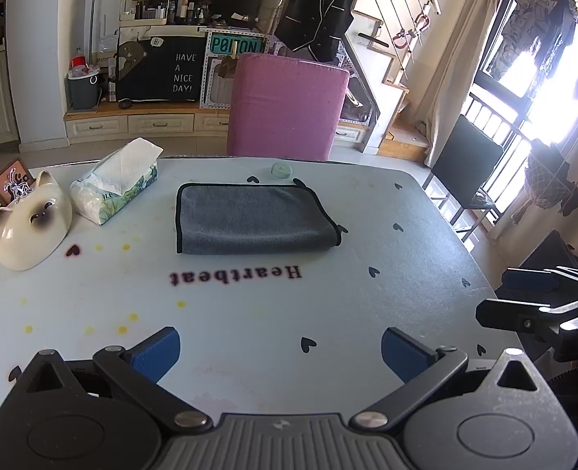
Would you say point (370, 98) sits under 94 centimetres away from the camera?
no

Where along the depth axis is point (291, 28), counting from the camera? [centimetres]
Roughly 163.3 centimetres.

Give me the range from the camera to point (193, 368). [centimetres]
36.2 centimetres.

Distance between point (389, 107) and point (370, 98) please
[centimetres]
roughly 21.8 centimetres

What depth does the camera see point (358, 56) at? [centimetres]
About 191.8 centimetres.

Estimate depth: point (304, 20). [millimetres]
About 1587 millimetres.

